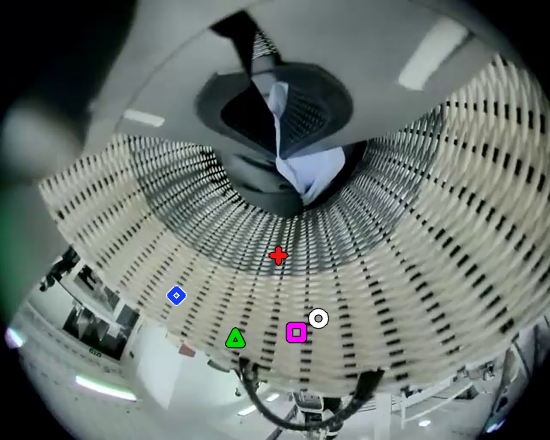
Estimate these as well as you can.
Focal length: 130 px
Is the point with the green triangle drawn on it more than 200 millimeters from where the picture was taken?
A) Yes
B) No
B
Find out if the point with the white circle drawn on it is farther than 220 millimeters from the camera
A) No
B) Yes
A
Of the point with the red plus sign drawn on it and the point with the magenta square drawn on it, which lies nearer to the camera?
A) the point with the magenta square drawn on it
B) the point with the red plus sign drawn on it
A
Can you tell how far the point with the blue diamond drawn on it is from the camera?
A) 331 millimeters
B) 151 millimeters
B
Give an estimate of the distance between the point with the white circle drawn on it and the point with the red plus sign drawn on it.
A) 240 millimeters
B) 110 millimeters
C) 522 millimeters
B
